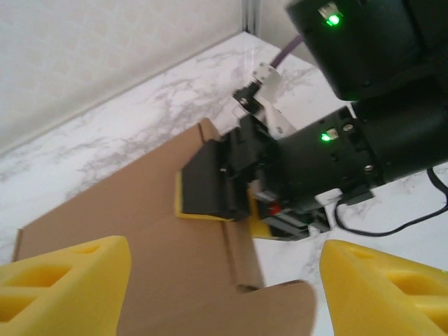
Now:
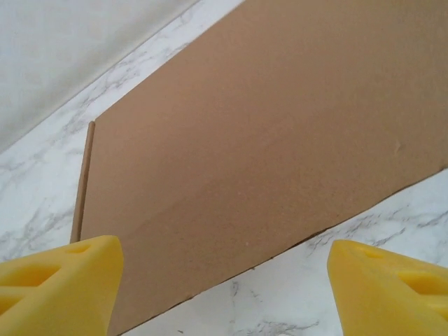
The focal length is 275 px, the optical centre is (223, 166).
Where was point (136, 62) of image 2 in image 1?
[28, 156]
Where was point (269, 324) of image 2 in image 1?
out of view
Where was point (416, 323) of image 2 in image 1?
on the gripper
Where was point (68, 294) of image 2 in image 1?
on the gripper
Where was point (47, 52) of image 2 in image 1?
out of view
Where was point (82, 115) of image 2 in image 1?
out of view
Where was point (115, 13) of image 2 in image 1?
[12, 109]
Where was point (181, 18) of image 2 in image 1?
[82, 118]
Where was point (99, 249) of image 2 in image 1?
on the gripper
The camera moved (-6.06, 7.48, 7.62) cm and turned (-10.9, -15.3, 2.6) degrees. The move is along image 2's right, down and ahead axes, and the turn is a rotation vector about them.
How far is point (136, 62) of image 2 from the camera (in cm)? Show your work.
In image 1: (28, 156)
Lens distortion: small
Without the rotation = (28, 156) rotated by (10.9, 15.3, -2.6) degrees = (119, 114)
Shift in y = 114 − 62 = 52 px
Pixels from centre = 114 − 166 = -52 px
Depth = (focal length × move down − pixels from centre × move ahead) ÷ shift = (275 × 7.48 − (-52) × 7.62) ÷ 52 = (2057 − (-396.24)) ÷ 52 = 2453.24 ÷ 52 = 47.2 cm
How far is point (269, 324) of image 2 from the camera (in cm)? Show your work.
In image 1: out of view, so can't triangulate
Estimated depth ≈ 24.1 cm
